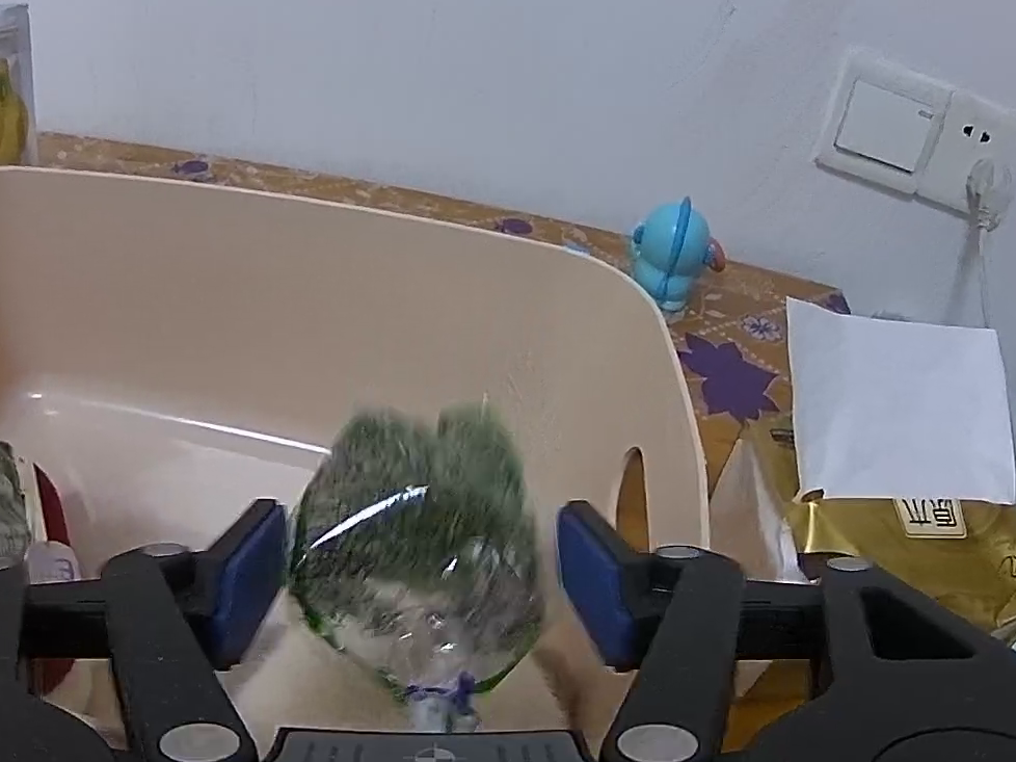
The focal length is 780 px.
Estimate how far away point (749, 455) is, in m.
0.294
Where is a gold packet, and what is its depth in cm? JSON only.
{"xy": [973, 557], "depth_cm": 23.9}
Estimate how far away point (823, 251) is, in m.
0.538
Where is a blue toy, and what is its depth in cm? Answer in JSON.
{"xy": [674, 242], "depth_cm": 44.7}
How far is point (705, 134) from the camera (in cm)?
51.1
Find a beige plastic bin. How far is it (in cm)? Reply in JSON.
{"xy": [171, 345], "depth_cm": 32.4}
